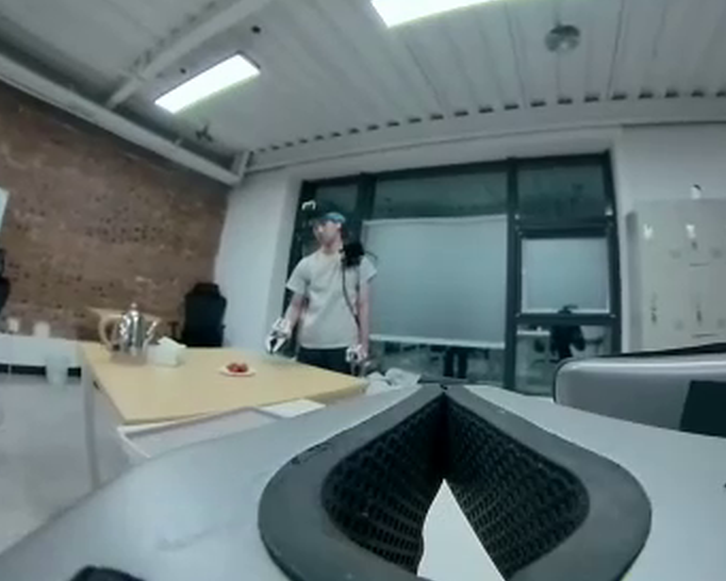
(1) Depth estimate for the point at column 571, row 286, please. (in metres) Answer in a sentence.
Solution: In camera coordinates, the point at column 571, row 286 has a depth of 2.359 metres.
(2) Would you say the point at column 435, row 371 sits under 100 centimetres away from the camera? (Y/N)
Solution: N
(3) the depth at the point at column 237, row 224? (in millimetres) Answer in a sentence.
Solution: The camera is separated from the point at column 237, row 224 by 4042 millimetres.
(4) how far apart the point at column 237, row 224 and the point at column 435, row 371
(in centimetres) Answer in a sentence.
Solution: Measured point to point, the point at column 237, row 224 and the point at column 435, row 371 are 295.3 centimetres apart.
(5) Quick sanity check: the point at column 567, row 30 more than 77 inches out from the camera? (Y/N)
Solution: N
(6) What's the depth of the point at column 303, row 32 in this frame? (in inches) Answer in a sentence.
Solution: Measured from the camera, the point at column 303, row 32 is 71.1 inches away.
